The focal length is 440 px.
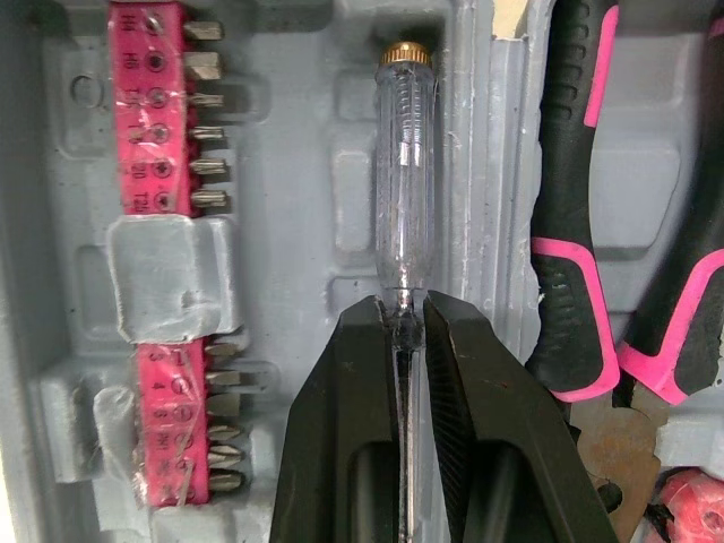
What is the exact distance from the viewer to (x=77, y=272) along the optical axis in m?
0.12

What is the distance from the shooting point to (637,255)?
118 mm

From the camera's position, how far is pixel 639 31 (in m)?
0.11

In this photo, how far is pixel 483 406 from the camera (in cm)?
6.2

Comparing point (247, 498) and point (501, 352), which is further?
point (247, 498)

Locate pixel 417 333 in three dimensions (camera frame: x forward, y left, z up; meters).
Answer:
(0.103, -0.012, -0.014)

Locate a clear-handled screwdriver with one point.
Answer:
(405, 180)

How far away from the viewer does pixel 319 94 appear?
0.365ft

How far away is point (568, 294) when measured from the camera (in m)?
0.11

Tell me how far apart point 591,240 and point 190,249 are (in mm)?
98

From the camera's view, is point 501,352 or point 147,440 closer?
point 501,352

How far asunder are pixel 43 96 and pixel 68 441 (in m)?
0.09

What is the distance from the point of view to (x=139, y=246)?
10.6cm

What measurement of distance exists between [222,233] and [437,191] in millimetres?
53

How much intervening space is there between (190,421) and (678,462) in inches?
5.42

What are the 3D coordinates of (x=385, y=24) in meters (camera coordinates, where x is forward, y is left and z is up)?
(0.102, -0.004, 0.057)

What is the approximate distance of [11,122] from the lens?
10.3 cm
